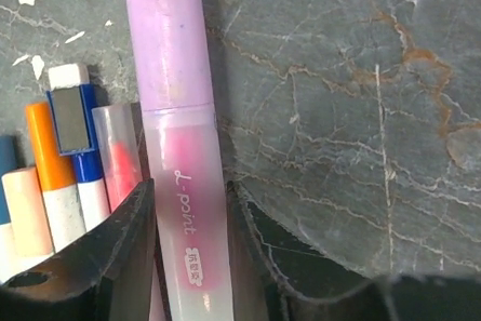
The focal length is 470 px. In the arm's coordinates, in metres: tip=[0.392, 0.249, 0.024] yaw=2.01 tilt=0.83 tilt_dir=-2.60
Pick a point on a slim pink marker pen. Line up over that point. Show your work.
Slim pink marker pen: pixel (162, 0)
Spot straight below the gripper: (191, 190)
Error right in the picture ~ -0.008 m
Error up in the picture ~ 0.059 m
Picture right, in the arm's axes = (cos(yaw), sin(yaw)) = (cos(2.01), sin(2.01)) = (-0.425, 0.905)
Picture up, in the arm's axes = (-sin(yaw), cos(yaw)) = (-0.905, -0.425)
Move = error right * picture right + error up * picture up = -0.008 * (-0.425, 0.905) + 0.059 * (-0.905, -0.425) = (-0.050, -0.032) m
Target = tip + move = (0.392, 0.249) + (-0.050, -0.032) = (0.342, 0.217) m
Length of the move = sqrt((-0.050)**2 + (-0.032)**2) = 0.059 m
Lined up before moving (within 0.02 m)? 0.059 >= 0.02, so no
